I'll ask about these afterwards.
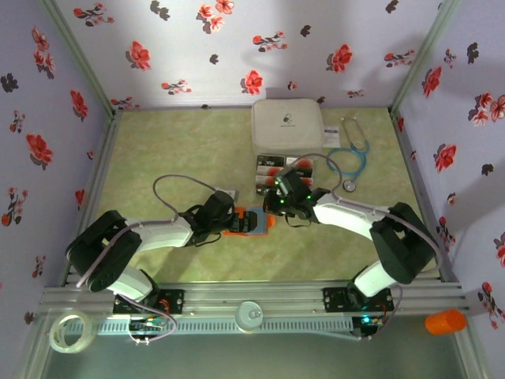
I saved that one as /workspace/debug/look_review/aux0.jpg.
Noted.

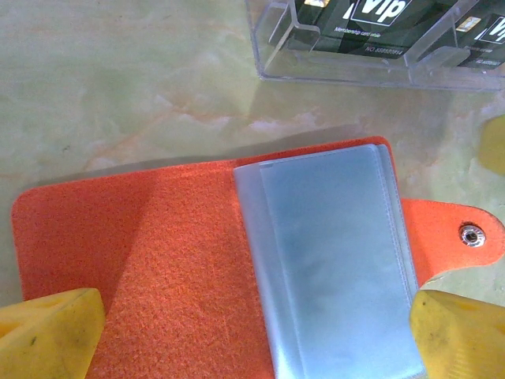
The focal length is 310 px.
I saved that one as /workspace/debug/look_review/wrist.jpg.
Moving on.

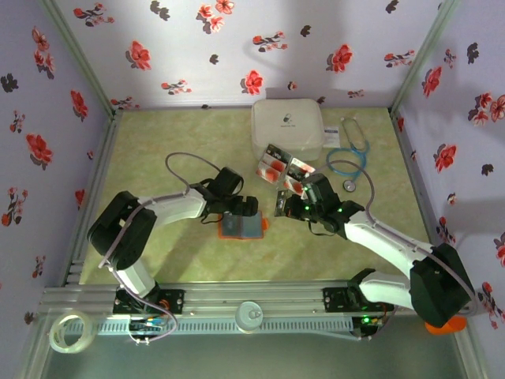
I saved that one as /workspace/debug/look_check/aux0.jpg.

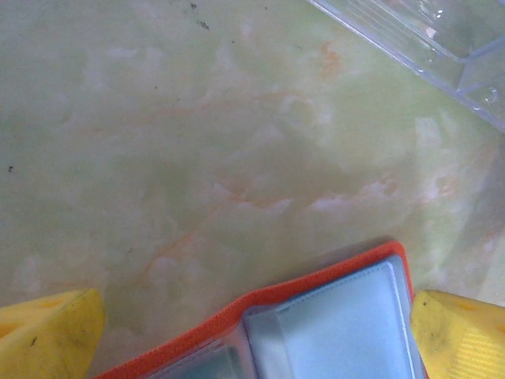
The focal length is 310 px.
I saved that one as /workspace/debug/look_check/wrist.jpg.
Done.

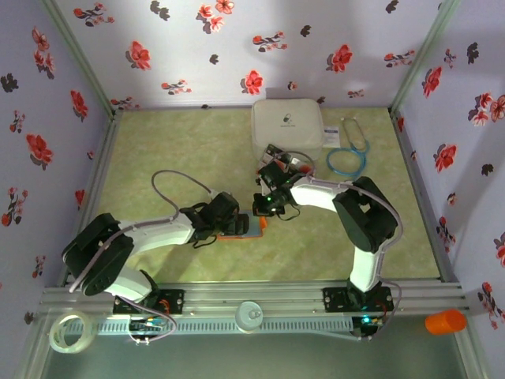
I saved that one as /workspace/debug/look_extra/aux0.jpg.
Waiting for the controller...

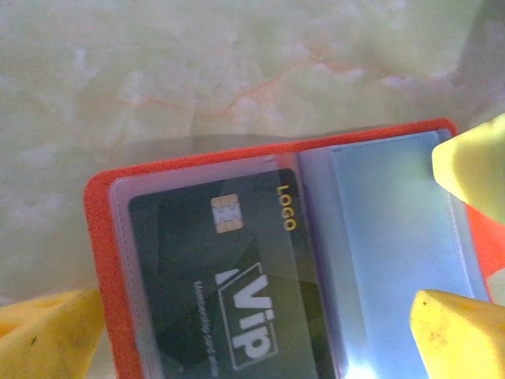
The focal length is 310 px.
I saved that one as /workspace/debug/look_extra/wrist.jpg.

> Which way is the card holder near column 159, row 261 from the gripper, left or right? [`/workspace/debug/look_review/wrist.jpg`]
left
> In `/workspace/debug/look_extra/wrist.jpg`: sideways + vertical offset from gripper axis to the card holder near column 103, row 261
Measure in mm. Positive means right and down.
[-44, -11]
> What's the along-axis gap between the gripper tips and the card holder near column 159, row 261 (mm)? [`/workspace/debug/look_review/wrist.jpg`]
11
